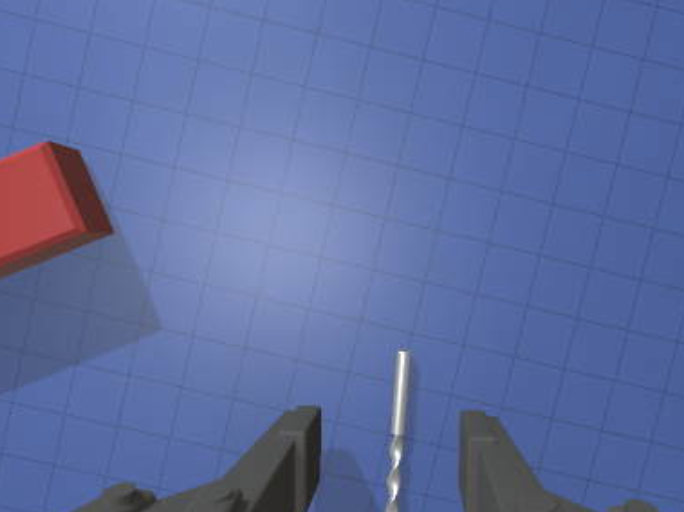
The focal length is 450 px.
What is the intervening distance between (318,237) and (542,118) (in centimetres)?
6.7

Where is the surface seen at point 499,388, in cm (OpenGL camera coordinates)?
(4.3, -3.6, -11.8)

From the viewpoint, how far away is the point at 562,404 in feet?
0.380

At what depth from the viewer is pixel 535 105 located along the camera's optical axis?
0.115 m

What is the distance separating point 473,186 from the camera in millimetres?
117

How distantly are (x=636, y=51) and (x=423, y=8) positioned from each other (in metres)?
0.057

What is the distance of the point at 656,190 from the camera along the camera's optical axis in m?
0.112

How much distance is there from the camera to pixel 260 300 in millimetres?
124

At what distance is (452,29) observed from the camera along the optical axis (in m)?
0.117

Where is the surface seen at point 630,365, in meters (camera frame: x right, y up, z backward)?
(0.078, -0.030, -0.114)

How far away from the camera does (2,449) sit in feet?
0.435

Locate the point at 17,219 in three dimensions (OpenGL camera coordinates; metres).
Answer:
(-0.074, 0.008, -0.116)

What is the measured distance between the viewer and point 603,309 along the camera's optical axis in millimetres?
114

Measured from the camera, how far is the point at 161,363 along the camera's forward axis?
0.127m
